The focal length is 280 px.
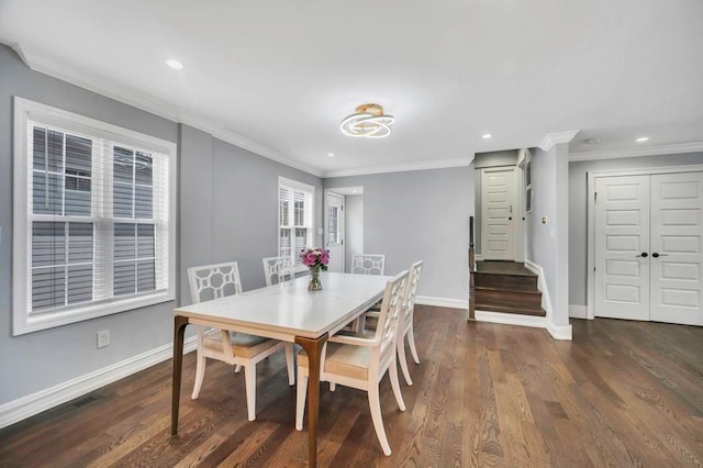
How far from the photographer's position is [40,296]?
199cm

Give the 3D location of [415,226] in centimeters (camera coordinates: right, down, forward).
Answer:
(114, -13, 495)

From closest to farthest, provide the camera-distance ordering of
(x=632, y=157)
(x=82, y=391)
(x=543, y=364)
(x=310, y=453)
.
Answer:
1. (x=310, y=453)
2. (x=82, y=391)
3. (x=543, y=364)
4. (x=632, y=157)

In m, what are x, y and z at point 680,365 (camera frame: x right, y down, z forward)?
(3.17, 1.26, 2.68)

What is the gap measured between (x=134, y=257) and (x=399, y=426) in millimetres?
2640

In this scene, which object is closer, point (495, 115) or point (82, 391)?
point (82, 391)

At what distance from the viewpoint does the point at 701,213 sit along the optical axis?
3715mm

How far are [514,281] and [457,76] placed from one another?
3202 mm

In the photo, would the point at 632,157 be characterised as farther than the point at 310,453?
Yes

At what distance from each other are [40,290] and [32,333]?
0.96 ft

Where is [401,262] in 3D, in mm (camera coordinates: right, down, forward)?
(908, 509, 5055)

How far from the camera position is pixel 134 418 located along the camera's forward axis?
6.15 feet

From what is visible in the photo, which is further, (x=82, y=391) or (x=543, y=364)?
(x=543, y=364)

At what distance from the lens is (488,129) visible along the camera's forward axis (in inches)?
128

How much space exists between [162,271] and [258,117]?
6.12 feet

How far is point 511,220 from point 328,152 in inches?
145

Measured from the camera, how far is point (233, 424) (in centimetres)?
182

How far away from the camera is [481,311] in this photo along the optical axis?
4051 millimetres

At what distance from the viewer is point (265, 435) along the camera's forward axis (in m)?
1.72

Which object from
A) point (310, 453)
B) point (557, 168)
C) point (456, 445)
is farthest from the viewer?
point (557, 168)

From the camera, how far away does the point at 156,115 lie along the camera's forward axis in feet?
8.82

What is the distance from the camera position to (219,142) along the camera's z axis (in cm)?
338

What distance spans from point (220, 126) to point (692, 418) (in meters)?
4.78
